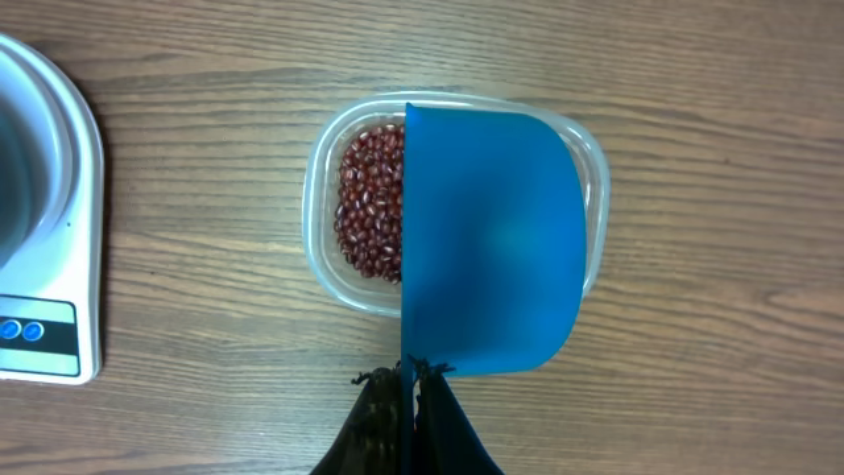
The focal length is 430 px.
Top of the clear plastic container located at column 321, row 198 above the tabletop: 73 millimeters
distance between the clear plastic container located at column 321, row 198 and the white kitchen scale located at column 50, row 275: 195 millimeters
